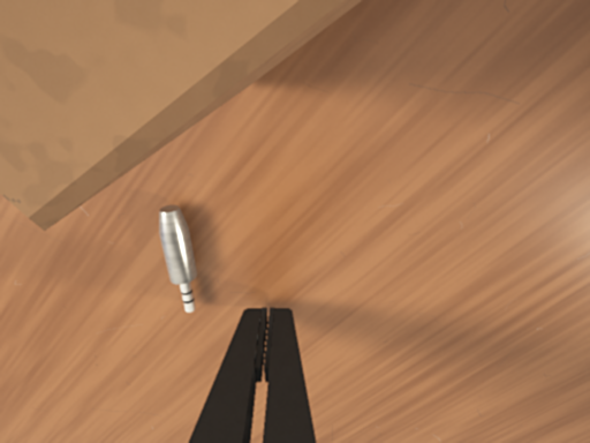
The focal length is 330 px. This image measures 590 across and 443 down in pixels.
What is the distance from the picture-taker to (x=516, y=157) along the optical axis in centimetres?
9.1

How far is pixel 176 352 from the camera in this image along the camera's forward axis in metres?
0.127

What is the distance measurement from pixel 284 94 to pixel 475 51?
0.047m

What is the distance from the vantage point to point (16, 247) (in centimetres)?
10.6

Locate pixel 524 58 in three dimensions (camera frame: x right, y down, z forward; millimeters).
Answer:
(56, -40, 80)

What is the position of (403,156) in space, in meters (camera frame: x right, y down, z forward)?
(0.030, -0.018, 0.091)

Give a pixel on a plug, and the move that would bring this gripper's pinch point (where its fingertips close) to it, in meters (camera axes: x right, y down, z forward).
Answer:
(178, 252), offset (-0.025, -0.022, -0.016)

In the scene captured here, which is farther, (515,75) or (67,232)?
(67,232)

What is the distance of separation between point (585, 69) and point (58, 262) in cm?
16.1

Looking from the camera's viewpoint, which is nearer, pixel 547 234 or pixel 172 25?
pixel 172 25

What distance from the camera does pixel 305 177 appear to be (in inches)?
3.72

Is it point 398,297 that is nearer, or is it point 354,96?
point 354,96

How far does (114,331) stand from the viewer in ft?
0.402

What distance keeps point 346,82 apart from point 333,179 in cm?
2.6

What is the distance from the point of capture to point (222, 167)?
0.306 feet

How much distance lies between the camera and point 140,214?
0.329 feet

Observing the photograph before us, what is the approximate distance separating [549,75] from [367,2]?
0.161ft

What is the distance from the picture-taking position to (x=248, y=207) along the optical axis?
0.324ft
